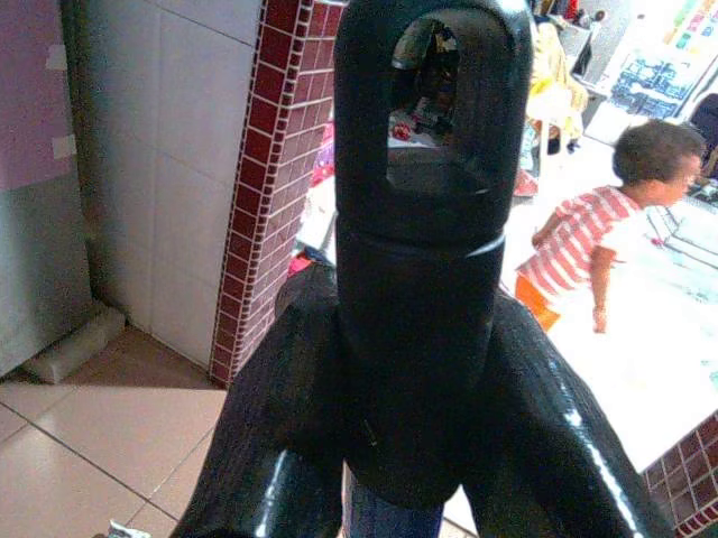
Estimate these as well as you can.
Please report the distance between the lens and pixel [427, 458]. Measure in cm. It's roughly 7 cm from the lens.
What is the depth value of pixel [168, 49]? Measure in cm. Roughly 75 cm from the viewpoint.
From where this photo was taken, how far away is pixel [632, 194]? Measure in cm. It's 107 cm away.
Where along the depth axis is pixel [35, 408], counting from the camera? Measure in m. Approximately 0.91 m.
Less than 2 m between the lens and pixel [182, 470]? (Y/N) Y.
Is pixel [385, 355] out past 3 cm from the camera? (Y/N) Y.
